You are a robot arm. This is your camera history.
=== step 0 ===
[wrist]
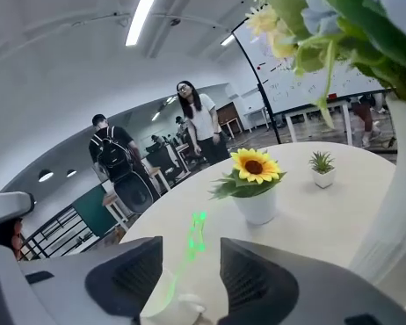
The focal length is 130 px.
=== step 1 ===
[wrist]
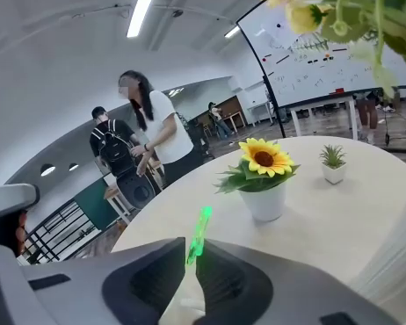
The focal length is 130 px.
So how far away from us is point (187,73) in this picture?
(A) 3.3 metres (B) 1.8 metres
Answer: (A) 3.3 metres
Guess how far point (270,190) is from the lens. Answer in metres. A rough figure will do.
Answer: 0.2 metres
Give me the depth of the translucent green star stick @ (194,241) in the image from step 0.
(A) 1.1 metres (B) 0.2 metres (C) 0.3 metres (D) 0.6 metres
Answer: (C) 0.3 metres
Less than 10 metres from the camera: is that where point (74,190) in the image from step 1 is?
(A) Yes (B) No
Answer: (A) Yes
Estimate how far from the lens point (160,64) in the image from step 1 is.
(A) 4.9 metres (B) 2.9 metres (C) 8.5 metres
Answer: (B) 2.9 metres
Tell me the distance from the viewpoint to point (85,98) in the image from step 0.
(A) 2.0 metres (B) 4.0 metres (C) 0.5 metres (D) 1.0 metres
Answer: (A) 2.0 metres
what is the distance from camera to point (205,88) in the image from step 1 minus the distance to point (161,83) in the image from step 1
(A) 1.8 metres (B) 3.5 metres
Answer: (A) 1.8 metres
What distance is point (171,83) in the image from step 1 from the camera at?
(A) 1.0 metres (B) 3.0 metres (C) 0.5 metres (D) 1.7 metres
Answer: (B) 3.0 metres
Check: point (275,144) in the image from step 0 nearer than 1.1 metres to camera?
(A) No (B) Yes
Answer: (A) No
